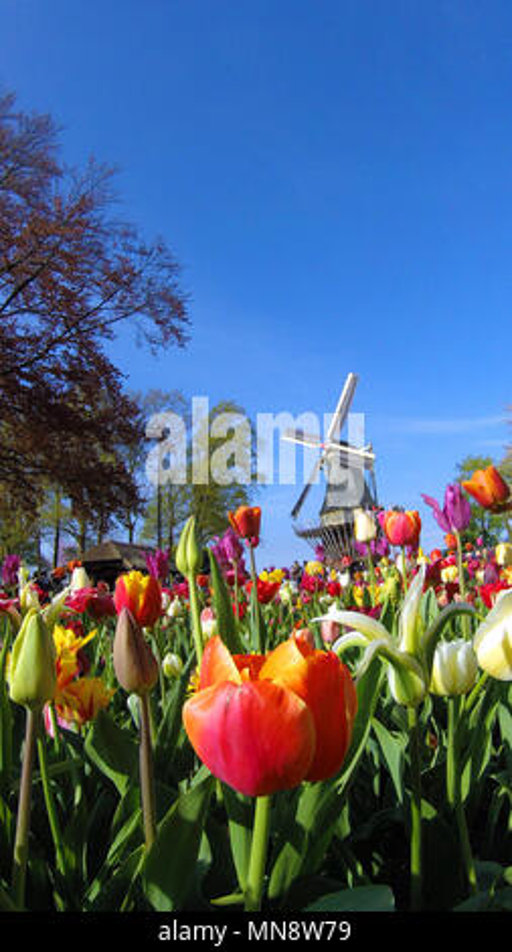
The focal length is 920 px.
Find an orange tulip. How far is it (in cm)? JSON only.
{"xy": [272, 716], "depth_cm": 49.4}
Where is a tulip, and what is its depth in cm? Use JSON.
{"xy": [33, 697], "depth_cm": 58.4}
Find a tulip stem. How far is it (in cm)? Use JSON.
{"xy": [415, 809], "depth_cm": 59.1}
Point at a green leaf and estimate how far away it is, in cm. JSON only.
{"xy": [324, 799], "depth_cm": 59.8}
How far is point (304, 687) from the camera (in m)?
0.51
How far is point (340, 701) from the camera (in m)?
0.52
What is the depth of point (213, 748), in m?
0.51
